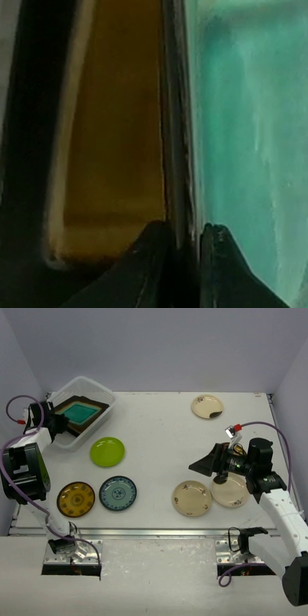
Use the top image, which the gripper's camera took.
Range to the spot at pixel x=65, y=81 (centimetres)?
about 20.8 centimetres
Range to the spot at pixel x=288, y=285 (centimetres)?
about 21.8 centimetres
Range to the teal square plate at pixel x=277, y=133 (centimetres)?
about 20.8 centimetres
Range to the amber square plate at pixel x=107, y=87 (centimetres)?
about 21.3 centimetres
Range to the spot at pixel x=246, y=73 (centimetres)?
about 19.1 centimetres
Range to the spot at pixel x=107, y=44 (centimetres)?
about 20.8 centimetres
